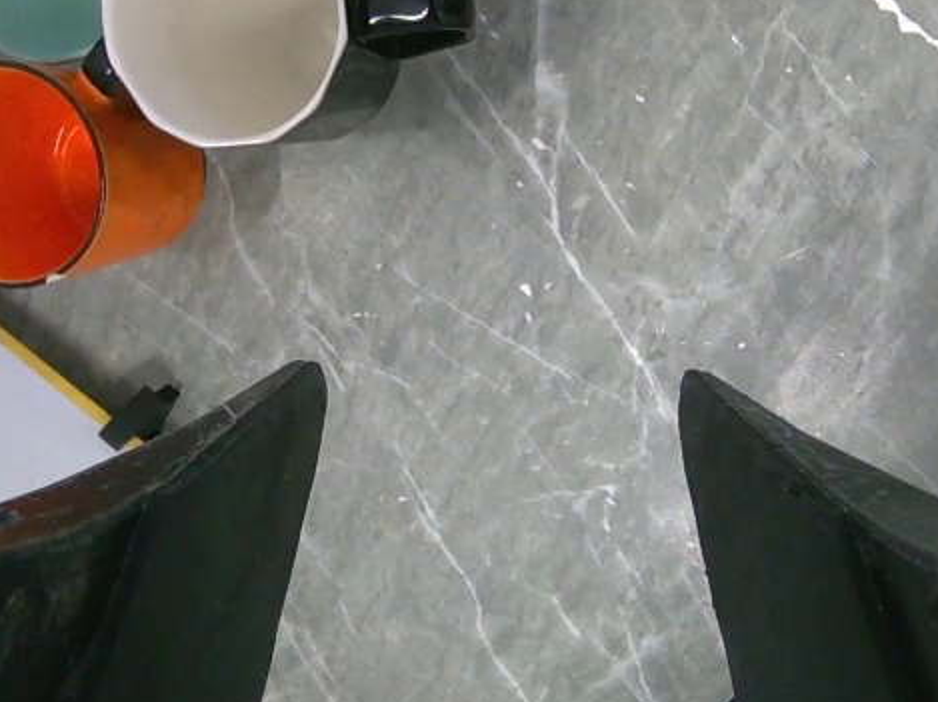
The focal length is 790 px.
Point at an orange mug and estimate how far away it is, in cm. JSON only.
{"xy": [39, 175], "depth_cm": 36.4}
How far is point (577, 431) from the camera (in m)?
0.378
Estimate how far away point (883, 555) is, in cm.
7.3
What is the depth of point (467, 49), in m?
0.353
